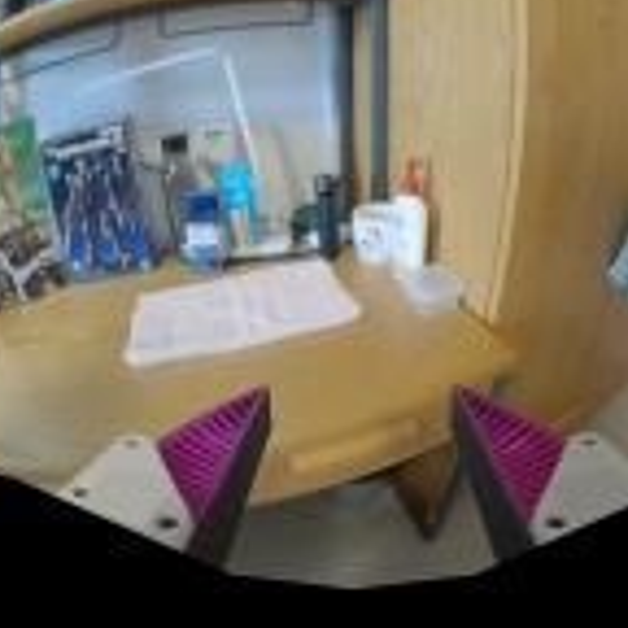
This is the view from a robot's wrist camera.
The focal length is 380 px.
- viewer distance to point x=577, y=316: 619 mm
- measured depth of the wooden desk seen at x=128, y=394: 460 mm
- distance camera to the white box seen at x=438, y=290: 554 mm
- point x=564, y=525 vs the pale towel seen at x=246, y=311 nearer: point x=564, y=525
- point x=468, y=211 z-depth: 503 mm
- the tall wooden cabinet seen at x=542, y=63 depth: 309 mm
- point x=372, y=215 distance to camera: 674 mm
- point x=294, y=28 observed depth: 677 mm
